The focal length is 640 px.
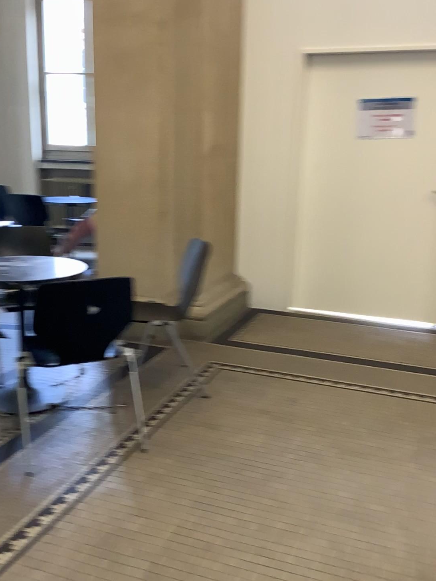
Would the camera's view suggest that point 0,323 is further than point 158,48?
No

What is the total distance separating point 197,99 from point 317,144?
116 cm

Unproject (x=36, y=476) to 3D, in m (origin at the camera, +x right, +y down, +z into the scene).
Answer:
(-0.75, 0.76, 2.61)

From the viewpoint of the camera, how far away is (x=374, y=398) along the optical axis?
11.4 feet

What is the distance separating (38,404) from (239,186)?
2.40 meters

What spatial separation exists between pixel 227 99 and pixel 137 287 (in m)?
1.44

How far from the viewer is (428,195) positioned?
4715mm

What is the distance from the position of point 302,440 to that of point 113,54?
2.70 m

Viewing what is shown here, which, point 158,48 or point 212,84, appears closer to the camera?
point 158,48

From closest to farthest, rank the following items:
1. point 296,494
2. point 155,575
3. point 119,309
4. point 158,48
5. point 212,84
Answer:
point 155,575 < point 296,494 < point 119,309 < point 158,48 < point 212,84

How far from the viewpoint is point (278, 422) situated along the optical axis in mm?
3178

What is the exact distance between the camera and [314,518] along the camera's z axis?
7.79 ft

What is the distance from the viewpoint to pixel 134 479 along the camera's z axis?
263 centimetres

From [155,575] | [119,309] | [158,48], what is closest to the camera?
[155,575]

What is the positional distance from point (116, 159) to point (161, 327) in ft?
3.86

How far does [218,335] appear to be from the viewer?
14.5 ft

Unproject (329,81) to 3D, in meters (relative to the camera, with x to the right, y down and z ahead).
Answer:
(0.84, -1.57, 4.79)

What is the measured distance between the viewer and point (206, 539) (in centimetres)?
224

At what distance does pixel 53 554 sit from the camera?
2.14m

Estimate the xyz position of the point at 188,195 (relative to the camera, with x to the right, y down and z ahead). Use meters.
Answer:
(-0.20, -0.65, 4.32)

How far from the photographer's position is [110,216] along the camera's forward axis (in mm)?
4400

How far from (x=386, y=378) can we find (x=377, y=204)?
1.61m

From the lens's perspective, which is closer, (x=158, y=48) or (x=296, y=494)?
(x=296, y=494)
